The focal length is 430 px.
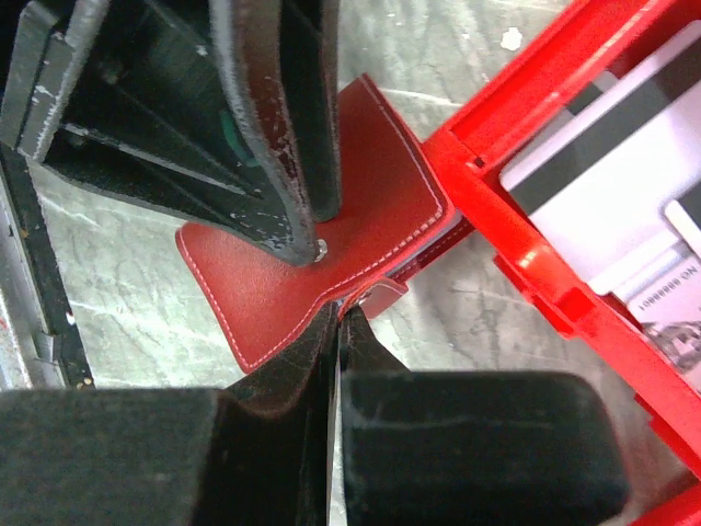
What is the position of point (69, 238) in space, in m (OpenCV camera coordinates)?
(-0.139, -0.010, 0.205)

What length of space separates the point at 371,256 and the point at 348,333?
3.8 cm

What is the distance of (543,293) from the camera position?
0.107 m

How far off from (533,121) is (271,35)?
0.088m

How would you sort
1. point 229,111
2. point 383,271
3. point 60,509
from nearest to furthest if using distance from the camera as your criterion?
point 60,509 → point 229,111 → point 383,271

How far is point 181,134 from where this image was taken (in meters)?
0.105

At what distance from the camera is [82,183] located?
0.108 m

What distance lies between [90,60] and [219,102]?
0.025 metres

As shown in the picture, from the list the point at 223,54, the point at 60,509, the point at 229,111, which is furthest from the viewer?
the point at 229,111

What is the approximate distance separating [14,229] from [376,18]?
21.6 centimetres

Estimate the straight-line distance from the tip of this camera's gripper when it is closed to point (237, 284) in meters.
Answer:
0.047

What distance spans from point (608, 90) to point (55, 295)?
0.283 metres

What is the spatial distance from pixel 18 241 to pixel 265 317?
0.548 feet

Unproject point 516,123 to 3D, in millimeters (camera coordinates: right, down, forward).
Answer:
(49, -42, 132)

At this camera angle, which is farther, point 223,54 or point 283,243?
point 283,243

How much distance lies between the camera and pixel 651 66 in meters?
0.151

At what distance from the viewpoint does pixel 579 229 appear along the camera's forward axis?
165mm

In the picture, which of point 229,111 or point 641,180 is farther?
point 641,180

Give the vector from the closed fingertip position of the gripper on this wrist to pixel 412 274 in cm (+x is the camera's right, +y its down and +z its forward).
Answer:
(2.6, -1.1, 3.4)

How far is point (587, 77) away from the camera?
0.416 feet

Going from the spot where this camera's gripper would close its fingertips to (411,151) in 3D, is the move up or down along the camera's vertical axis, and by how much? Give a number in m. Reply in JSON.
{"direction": "up", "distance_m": 0.053}

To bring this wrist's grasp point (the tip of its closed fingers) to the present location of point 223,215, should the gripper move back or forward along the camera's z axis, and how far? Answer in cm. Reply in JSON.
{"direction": "back", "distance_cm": 2.0}

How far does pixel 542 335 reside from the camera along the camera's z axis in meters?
0.188

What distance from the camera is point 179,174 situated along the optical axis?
119mm

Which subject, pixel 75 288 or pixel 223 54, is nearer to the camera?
pixel 223 54

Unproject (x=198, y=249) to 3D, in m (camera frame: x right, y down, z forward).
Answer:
(-0.064, -0.004, 0.172)

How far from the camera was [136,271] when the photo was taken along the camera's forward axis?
8.06 inches
